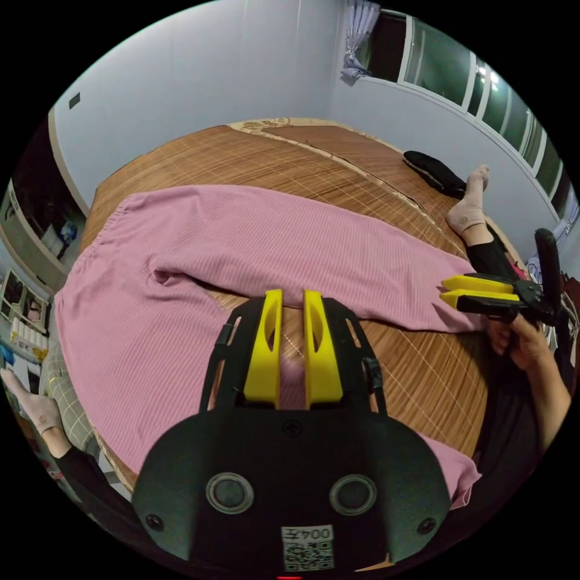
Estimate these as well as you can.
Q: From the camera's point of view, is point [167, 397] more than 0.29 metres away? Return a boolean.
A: false
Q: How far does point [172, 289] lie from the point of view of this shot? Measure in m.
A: 0.201 metres
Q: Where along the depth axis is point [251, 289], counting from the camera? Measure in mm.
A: 214 millimetres
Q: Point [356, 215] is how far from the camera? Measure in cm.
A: 31.6 centimetres
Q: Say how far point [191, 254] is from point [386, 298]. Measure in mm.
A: 291 millimetres
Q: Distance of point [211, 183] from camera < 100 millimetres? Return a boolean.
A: false
